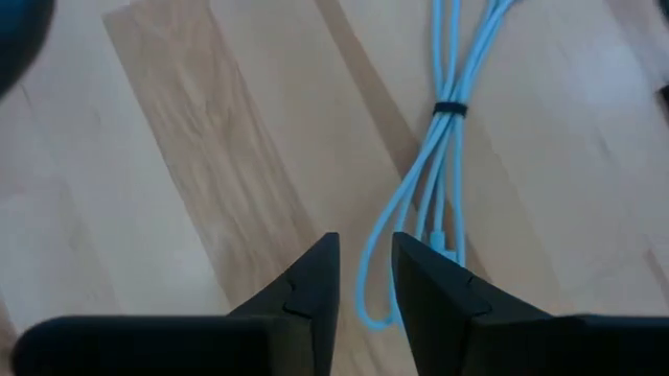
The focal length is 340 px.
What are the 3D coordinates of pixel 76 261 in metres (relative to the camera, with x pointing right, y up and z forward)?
(-0.113, -0.031, 0.146)

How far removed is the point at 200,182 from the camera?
14.8 centimetres

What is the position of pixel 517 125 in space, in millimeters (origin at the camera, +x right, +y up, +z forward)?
(81, 29, 151)

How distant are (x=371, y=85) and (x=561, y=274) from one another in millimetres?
119

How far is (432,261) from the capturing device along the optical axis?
0.083 meters

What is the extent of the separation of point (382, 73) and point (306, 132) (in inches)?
1.68

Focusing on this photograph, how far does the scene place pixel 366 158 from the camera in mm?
149

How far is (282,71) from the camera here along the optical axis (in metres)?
0.150

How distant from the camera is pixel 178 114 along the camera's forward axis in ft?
0.488

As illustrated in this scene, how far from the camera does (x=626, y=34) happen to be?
153mm

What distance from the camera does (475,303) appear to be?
6.2cm

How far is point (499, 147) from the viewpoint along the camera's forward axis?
15.0cm

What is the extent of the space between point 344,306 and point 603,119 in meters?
0.144

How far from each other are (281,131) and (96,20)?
0.319ft

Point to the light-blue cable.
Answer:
(434, 157)
